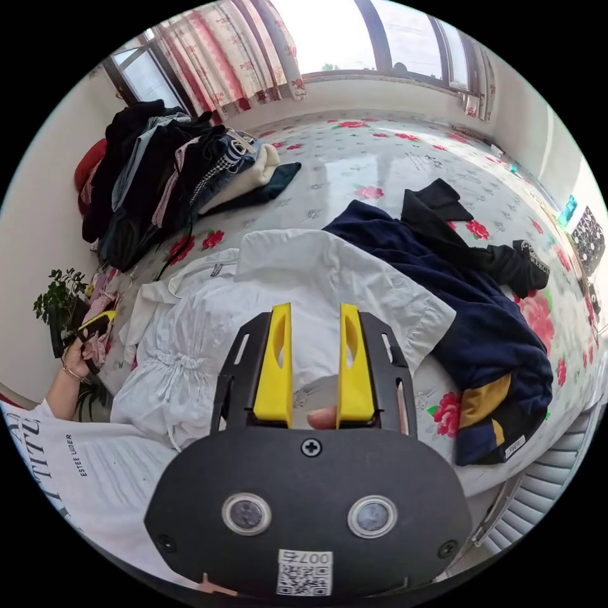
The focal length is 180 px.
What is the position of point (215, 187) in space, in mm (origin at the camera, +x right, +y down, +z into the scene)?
(-318, -441, 506)

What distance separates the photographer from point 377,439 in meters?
0.044

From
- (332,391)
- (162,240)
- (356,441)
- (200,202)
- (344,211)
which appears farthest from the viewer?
(162,240)

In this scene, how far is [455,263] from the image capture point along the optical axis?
0.289m

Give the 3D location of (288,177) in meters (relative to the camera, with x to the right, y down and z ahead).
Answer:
(-0.061, -0.529, 0.599)

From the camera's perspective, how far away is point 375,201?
18.23 inches

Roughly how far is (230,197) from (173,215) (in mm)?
255

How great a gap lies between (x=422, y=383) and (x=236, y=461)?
0.347 metres

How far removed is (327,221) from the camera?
0.464 metres

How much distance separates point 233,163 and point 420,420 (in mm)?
842

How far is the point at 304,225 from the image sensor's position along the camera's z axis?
0.477 meters

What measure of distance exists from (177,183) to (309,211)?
0.477 m

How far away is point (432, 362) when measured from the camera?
0.279 meters

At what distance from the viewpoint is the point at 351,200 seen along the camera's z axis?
0.483 metres

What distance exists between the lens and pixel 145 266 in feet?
2.167

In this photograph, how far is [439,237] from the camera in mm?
301

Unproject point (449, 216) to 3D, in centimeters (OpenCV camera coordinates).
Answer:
(44.5, -28.2, 38.5)

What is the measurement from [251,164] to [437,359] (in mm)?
776

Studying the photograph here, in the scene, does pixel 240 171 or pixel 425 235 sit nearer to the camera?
pixel 425 235

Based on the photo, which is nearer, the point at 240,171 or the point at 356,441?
the point at 356,441

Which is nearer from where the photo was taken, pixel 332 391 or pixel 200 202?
pixel 332 391

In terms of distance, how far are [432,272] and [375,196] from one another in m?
0.345

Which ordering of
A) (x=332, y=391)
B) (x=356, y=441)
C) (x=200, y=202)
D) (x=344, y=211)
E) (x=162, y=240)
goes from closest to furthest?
(x=356, y=441)
(x=332, y=391)
(x=344, y=211)
(x=200, y=202)
(x=162, y=240)
